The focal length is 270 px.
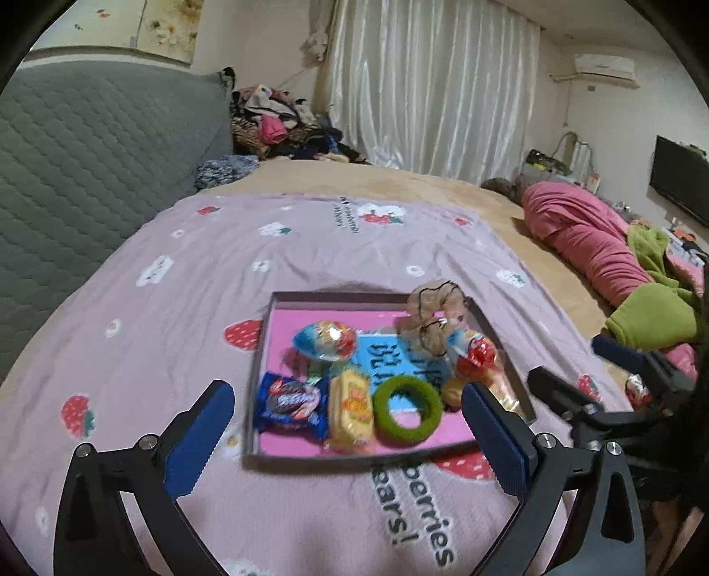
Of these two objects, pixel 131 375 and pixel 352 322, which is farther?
pixel 352 322

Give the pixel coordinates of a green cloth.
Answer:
(652,315)

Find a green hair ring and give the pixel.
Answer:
[408, 406]

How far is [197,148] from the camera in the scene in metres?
0.909

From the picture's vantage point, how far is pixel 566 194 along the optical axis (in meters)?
0.648

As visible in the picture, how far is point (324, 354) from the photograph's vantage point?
0.293 meters

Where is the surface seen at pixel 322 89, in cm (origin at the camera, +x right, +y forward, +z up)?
(-24.8, 188.9, 191.7)

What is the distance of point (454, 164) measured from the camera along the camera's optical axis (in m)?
2.357

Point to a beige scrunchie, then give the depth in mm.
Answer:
(437,319), 345 mm

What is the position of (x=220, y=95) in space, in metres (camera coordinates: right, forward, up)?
(-0.718, 1.051, 1.145)

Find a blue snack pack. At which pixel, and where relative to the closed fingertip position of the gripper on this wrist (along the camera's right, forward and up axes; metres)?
(290, 401), offset (-0.058, 0.119, -0.060)

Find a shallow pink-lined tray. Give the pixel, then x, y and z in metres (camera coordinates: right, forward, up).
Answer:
[266, 338], at (-0.101, 0.318, -0.042)

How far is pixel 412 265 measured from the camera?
0.506 meters

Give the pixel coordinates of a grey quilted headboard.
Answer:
(89,169)

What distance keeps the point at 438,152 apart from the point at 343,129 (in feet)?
3.071

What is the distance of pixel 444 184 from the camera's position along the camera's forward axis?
124.1 centimetres

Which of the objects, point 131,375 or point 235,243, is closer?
point 131,375

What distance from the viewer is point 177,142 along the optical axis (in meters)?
0.750

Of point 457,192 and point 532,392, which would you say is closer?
point 532,392

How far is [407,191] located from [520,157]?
2.461 meters

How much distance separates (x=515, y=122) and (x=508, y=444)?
3.329 meters

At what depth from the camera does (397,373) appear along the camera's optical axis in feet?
1.047

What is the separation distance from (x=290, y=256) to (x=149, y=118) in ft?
2.512
